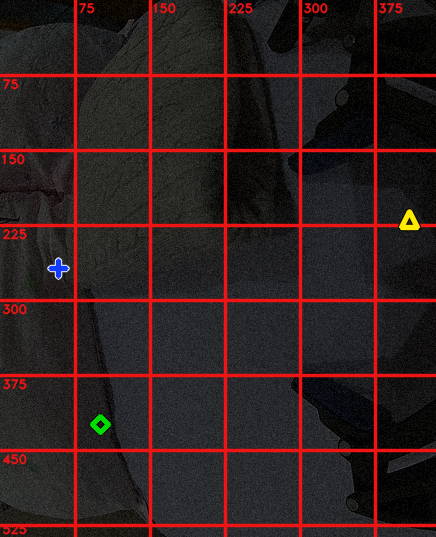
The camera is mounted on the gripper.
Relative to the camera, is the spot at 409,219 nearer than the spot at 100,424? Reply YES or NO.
YES
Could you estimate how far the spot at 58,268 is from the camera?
24.7 cm
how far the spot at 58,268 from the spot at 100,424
21.1 cm
